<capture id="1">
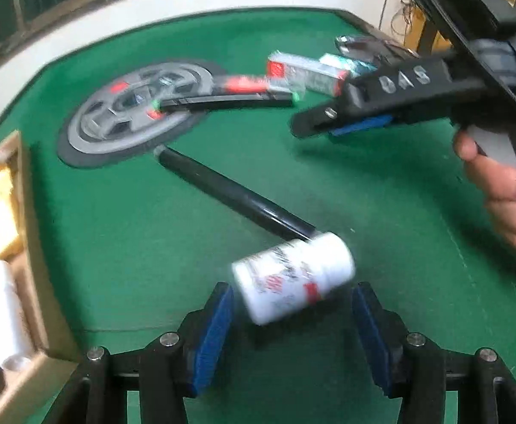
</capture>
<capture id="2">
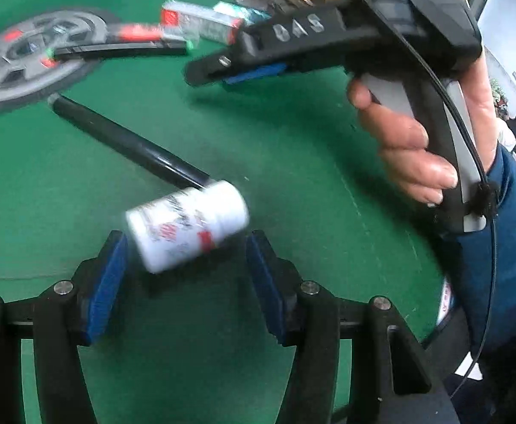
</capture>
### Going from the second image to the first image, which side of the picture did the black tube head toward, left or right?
Right

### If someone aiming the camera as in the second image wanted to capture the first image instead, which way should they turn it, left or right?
Left

